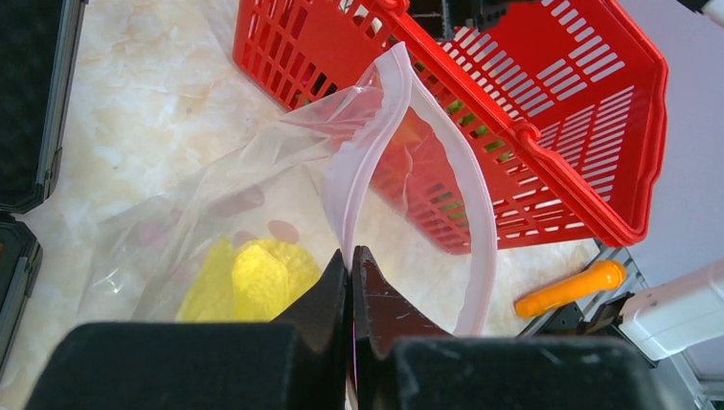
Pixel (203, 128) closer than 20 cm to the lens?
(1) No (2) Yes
1

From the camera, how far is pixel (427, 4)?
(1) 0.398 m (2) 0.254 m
1

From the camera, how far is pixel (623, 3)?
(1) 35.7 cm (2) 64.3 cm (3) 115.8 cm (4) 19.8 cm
2

